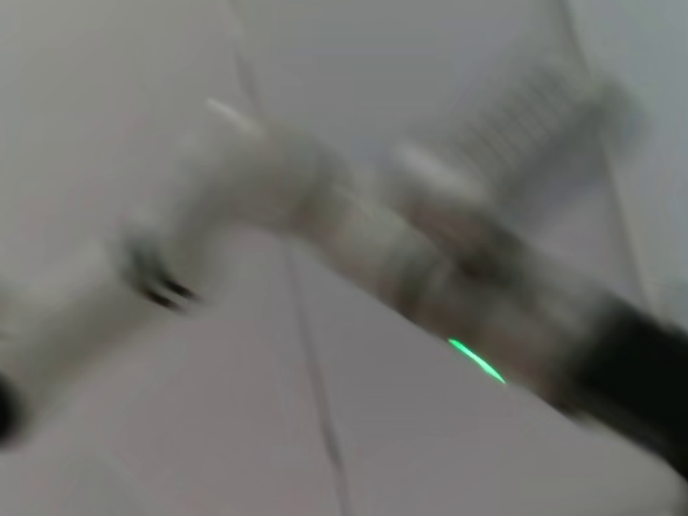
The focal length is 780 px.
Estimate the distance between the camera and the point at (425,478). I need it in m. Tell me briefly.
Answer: 0.84 m from the camera.
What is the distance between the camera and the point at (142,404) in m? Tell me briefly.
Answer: Roughly 0.80 m.
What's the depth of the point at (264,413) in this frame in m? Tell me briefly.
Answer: Estimated at 0.81 m.
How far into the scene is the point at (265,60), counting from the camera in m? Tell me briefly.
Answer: Estimated at 0.82 m.
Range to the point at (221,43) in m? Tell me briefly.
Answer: That's 0.82 m.
